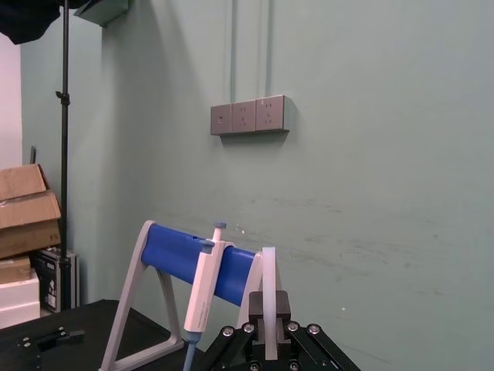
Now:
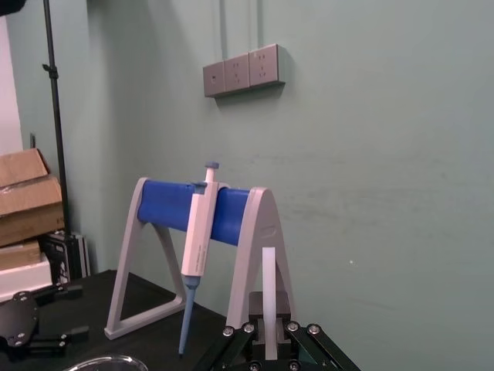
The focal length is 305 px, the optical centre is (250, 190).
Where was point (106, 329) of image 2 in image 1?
[100, 370]
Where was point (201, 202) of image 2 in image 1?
[208, 261]
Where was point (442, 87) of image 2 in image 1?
[436, 153]
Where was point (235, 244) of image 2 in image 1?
[238, 305]
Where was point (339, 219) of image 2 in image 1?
[334, 266]
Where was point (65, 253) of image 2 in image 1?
[56, 272]
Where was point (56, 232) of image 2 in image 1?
[49, 248]
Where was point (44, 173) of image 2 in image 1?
[43, 189]
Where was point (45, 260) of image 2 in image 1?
[34, 276]
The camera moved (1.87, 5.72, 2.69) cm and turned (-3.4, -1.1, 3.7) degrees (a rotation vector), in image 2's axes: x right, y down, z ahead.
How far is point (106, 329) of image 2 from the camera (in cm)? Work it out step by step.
Same point in image 1: (100, 370)
Lens distortion: small
Corrected for the turn = (100, 370) rotated by (3.4, 1.1, -3.7) degrees = (123, 354)
Parallax in y = 354 − 329 = 25 px
Pixels from centre = 354 − 190 = 164 px
Depth = (focal length × move down − pixels from centre × move ahead) / parallax = (305 × 5.72 − 164 × 2.69) / 25 = (1744.6 − 441.16) / 25 = 1303.44 / 25 = 52.1 cm
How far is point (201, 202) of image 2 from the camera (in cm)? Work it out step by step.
Same point in image 1: (208, 261)
Lens distortion: small
Corrected for the turn = (208, 261) rotated by (3.4, 1.1, -3.7) degrees = (218, 244)
Parallax in y = 244 − 202 = 42 px
Pixels from centre = 244 − 190 = 54 px
Depth = (focal length × move down − pixels from centre × move ahead) / parallax = (305 × 5.72 − 54 × 2.69) / 42 = (1744.6 − 145.26) / 42 = 1599.34 / 42 = 38.1 cm
